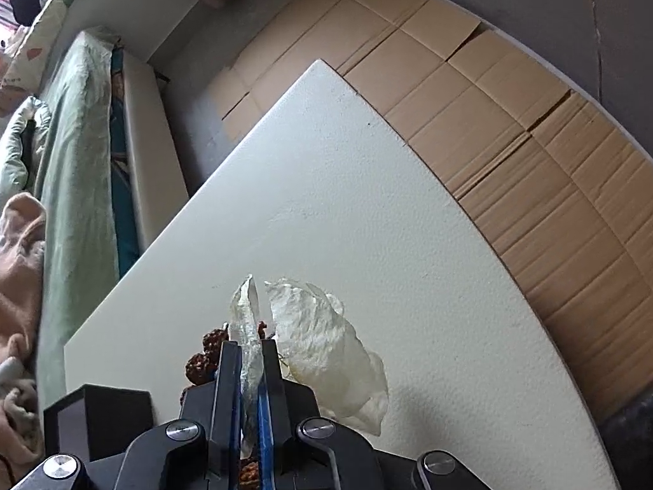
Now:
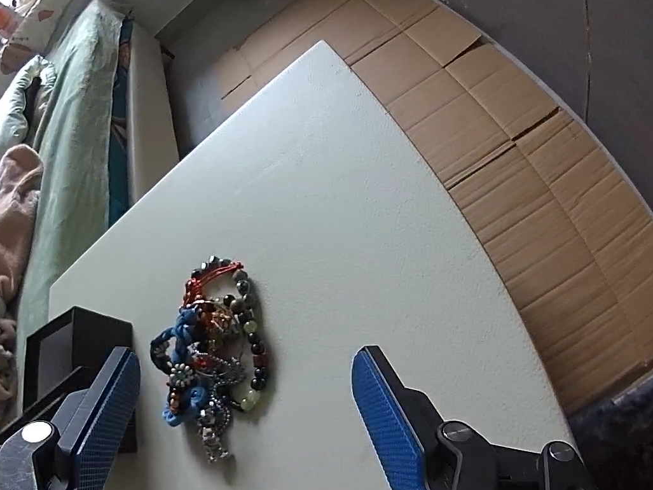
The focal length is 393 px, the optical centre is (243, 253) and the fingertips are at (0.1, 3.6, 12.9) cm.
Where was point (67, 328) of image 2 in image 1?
[80, 404]
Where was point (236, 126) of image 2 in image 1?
[238, 163]
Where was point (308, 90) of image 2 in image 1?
[307, 115]
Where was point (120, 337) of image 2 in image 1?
[137, 407]
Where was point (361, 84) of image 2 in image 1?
[361, 101]
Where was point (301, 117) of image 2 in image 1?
[303, 146]
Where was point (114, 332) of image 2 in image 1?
[131, 403]
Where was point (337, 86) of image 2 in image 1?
[336, 108]
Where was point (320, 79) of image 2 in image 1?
[319, 103]
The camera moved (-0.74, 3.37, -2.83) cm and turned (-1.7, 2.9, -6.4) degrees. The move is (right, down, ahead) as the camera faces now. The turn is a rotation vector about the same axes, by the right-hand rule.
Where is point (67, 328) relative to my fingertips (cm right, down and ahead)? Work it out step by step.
In image 1: (80, 404)
Lens distortion: too large to triangulate
Estimated depth ≈ 32.7 cm
Right of the camera ≈ -16.0 cm
Down from the camera ≈ 6.7 cm
From the fingertips = (right, down, depth) - fingertips = (-16.0, 6.7, 32.7) - (0.1, 3.6, 12.9) = (-16.1, 3.1, 19.8) cm
Between the fingers? no
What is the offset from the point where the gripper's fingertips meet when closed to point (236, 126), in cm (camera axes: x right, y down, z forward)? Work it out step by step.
In image 1: (238, 163)
Lens distortion: too large to triangulate
Estimated depth ≈ 32.4 cm
Right of the camera ≈ -0.6 cm
Down from the camera ≈ -10.8 cm
From the fingertips = (right, down, depth) - fingertips = (-0.6, -10.8, 32.4) - (0.1, 3.6, 12.9) = (-0.7, -14.4, 19.5) cm
Between the fingers? no
